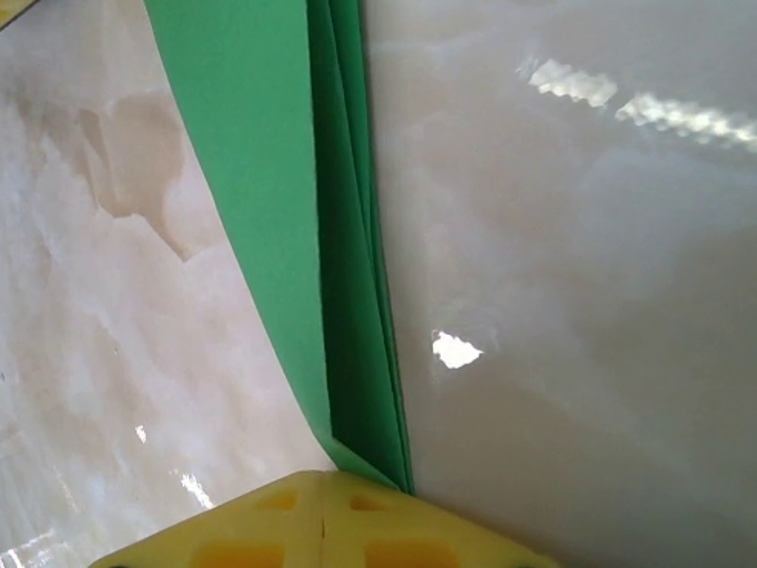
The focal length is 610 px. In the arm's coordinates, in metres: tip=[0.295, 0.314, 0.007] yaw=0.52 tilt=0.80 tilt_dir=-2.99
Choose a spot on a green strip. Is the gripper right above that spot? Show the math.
Green strip: at (247, 129)
Going straight down, the gripper lands at: (334, 497)
Gap right in the picture ≈ -0.012 m
Gap up in the picture ≈ 0.057 m
Picture right, in the arm's axes = (cos(yaw), sin(yaw)) = (cos(0.52), sin(0.52)) = (0.868, 0.497)
Picture up, in the arm's axes = (-sin(yaw), cos(yaw)) = (-0.497, 0.868)
Move = gap right × picture right + gap up × picture up = -0.012 × (0.868, 0.497) + 0.057 × (-0.497, 0.868) = (-0.039, 0.044) m
Target = tip + move = (0.295, 0.314) + (-0.039, 0.044) = (0.256, 0.358) m
Distance to move = √((-0.039)² + 0.044²) = 0.059 m
Lined up (within 0.02 m)? 0.059 ≥ 0.02, so no
